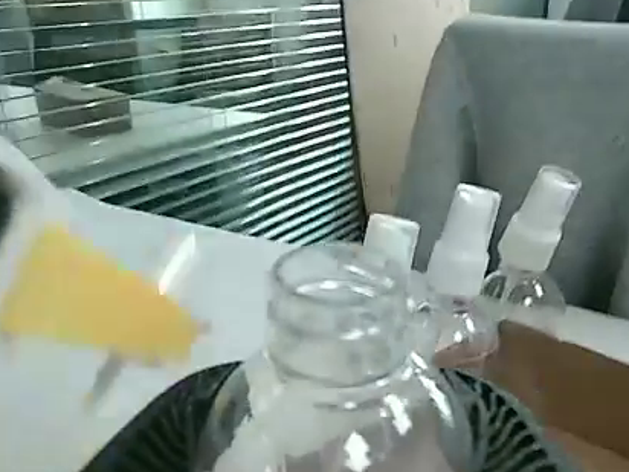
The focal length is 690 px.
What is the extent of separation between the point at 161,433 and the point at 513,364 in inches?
11.55

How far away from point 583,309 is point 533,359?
0.635 feet

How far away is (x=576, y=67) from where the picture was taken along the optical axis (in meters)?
0.49

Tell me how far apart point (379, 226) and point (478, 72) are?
1.151ft

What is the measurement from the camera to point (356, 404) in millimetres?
99

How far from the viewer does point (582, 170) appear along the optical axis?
0.51m

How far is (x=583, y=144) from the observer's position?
1.637ft

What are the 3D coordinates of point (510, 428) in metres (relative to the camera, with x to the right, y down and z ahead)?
(0.030, 0.029, 0.101)

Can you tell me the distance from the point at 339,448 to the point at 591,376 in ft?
0.98

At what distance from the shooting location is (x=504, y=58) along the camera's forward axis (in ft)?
1.72

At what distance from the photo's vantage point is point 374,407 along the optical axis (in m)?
0.10

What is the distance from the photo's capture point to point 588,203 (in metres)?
0.51

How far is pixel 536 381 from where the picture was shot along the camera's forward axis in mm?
369

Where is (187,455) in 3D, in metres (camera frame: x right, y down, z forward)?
(-0.018, 0.032, 0.098)

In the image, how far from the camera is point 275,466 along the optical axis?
9.9 centimetres

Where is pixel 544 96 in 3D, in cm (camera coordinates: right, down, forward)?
(17.1, -10.3, 51.0)
